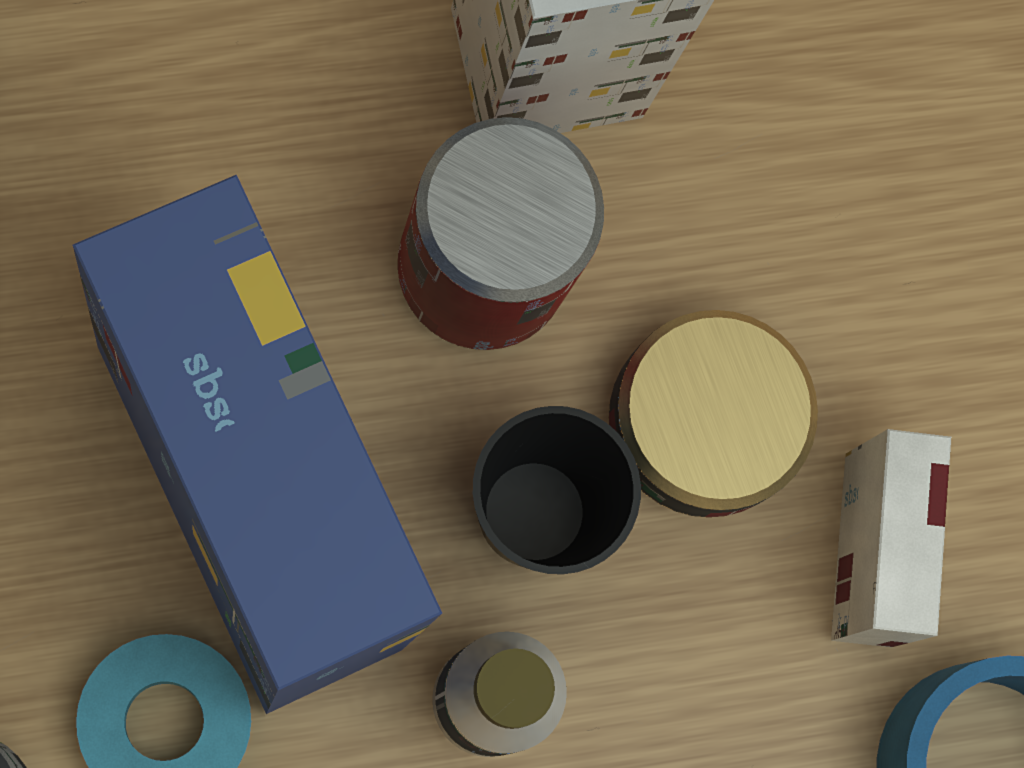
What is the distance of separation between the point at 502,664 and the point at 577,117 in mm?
253

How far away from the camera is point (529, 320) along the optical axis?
102.2 cm

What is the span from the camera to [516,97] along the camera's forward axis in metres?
1.021

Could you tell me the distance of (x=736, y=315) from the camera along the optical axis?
105.9 centimetres

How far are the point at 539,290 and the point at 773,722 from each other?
225mm

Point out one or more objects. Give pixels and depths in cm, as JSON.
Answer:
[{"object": "box", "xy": [891, 539], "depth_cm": 101.0}, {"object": "bottle", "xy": [499, 695], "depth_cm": 95.5}]

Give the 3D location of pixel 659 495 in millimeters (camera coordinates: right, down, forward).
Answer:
(62, 47, 1055)

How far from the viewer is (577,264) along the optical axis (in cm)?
97.6

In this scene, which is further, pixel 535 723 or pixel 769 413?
pixel 769 413

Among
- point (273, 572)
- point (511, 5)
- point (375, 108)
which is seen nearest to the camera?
point (273, 572)

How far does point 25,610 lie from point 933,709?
375mm

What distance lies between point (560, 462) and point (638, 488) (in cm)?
6.8

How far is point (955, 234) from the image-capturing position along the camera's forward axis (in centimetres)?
111.1

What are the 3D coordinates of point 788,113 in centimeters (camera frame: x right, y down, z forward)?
(12.2, -12.0, 111.1)

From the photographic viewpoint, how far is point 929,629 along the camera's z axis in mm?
1006

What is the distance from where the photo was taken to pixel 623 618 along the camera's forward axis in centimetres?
106.4

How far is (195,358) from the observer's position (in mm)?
866

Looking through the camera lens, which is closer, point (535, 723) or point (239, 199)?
point (239, 199)
